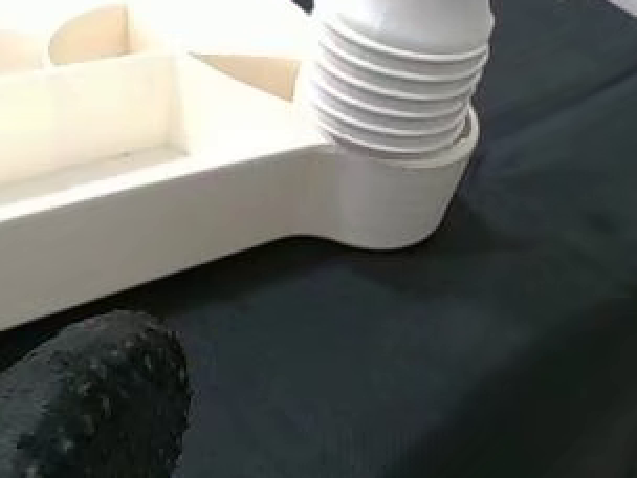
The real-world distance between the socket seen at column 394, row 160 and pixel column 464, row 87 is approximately 3 cm.
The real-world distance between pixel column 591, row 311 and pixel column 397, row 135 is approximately 8 cm.
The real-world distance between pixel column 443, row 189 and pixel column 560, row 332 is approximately 6 cm.
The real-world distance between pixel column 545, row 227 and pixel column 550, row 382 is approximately 6 cm.
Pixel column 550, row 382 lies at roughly 24 cm from the camera.
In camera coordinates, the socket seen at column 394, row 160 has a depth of 24 cm.
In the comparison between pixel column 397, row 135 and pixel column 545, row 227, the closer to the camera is pixel column 397, row 135.
